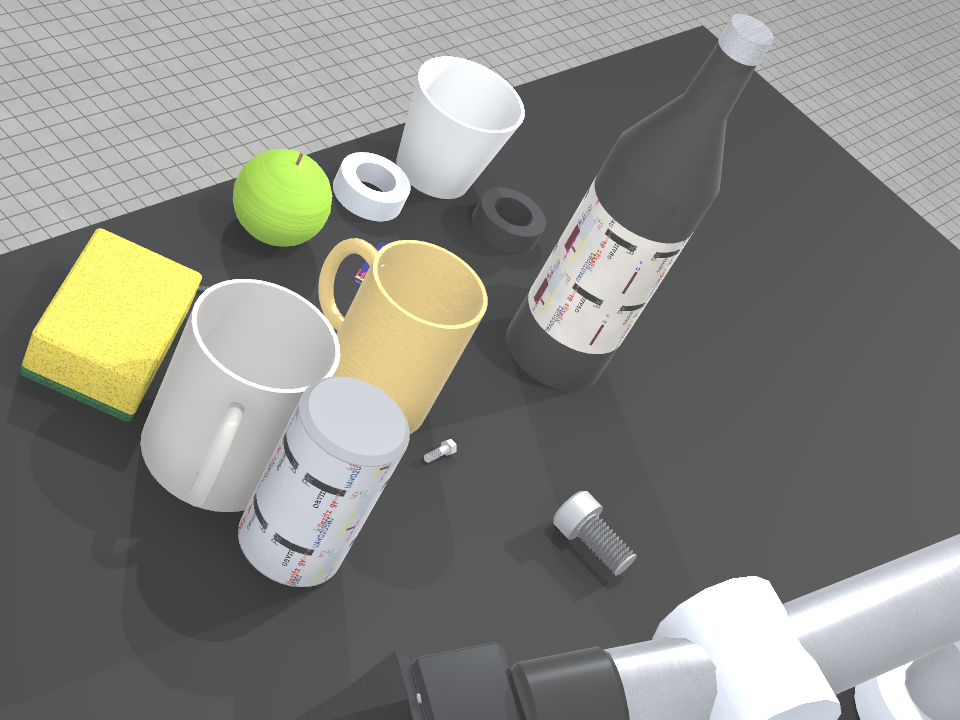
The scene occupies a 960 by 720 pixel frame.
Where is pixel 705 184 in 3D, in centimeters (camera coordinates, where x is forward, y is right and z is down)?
(116.8, 14.7, -11.5)

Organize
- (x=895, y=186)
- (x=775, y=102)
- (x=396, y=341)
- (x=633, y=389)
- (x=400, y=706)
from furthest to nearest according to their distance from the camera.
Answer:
(x=895, y=186) → (x=775, y=102) → (x=633, y=389) → (x=396, y=341) → (x=400, y=706)

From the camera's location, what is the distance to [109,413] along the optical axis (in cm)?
109.6

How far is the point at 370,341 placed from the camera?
1129 mm

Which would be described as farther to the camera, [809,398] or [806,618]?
[809,398]

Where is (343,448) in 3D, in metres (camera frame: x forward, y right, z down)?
(0.982, -0.075, 0.049)

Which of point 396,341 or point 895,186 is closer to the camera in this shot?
point 396,341

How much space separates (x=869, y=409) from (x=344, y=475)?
57.4 cm

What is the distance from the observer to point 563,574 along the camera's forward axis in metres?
1.158

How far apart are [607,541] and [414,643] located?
0.162m

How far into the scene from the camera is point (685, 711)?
0.880m

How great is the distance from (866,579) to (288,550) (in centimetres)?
32.8

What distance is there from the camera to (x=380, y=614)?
107.4cm

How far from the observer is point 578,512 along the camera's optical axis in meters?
1.163

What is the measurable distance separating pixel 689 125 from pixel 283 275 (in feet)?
0.997

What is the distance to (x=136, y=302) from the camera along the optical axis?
3.667 ft

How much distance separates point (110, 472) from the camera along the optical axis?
1067 millimetres
